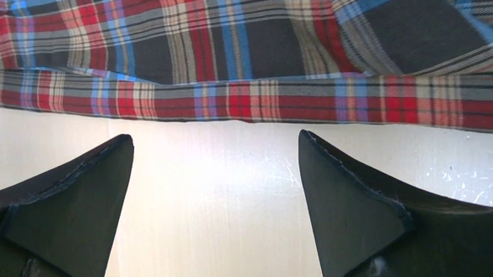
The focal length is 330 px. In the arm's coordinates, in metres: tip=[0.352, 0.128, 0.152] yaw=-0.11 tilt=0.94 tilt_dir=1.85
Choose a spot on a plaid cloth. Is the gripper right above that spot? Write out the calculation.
Plaid cloth: at (259, 7)
Going straight down, the gripper lands at: (287, 119)
Gap right in the image: about -0.018 m
Gap up in the image: about 0.082 m
Image right, in the arm's axes = (cos(yaw), sin(yaw)) = (cos(-0.11), sin(-0.11)) = (0.994, -0.110)
Image up, in the arm's axes = (-sin(yaw), cos(yaw)) = (0.110, 0.994)
Move = gap right * image right + gap up * image up = -0.018 * (0.994, -0.110) + 0.082 * (0.110, 0.994) = (-0.009, 0.083) m
New position = tip + move = (0.352, 0.128) + (-0.009, 0.083) = (0.343, 0.211) m
Length of the move = sqrt((-0.009)^2 + 0.083^2) = 0.083 m
Lined up (within 0.02 m)? 0.083 >= 0.02, so no
